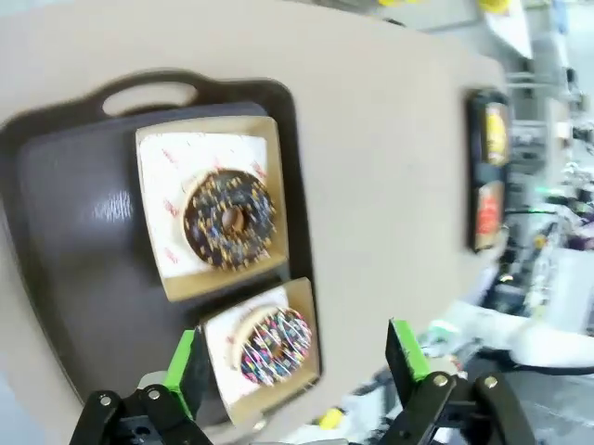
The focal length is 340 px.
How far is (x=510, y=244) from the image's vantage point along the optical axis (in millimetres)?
2155

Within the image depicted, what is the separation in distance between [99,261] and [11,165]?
0.379 ft

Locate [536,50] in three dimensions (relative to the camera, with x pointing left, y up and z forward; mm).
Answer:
(-2803, 2063, 2800)

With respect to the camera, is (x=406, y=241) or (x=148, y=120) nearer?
(x=148, y=120)

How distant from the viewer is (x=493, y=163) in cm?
68.6

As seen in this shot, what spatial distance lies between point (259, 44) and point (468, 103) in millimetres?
521

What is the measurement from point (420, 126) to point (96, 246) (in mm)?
502

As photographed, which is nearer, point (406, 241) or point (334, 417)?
point (406, 241)

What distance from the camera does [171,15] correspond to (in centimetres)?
26.0

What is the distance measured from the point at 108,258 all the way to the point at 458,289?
730 millimetres

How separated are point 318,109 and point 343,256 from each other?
0.195 meters

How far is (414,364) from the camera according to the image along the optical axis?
0.110 metres

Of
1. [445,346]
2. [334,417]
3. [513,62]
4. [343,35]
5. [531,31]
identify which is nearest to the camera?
[343,35]

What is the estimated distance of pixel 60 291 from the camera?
23.7cm

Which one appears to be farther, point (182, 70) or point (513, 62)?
point (513, 62)

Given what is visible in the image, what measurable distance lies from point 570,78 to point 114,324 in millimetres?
4043

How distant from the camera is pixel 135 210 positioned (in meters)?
0.273

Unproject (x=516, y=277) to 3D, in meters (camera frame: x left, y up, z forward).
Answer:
(-1.767, -0.406, 2.283)

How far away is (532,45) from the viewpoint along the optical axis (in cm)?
280.6

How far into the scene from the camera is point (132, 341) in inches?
11.16

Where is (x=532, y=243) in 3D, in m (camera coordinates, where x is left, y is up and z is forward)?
(-1.758, -0.121, 2.079)

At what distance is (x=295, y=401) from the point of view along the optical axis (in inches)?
17.29

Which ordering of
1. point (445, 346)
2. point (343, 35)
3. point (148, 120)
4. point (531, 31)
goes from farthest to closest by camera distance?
1. point (531, 31)
2. point (445, 346)
3. point (343, 35)
4. point (148, 120)
